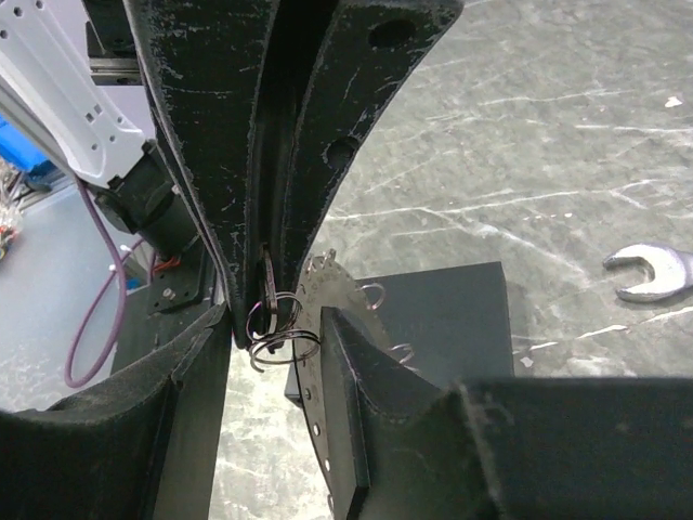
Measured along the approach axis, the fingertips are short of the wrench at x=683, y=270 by 10.2 cm.
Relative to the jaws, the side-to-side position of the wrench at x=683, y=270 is 25.1 cm to the right.
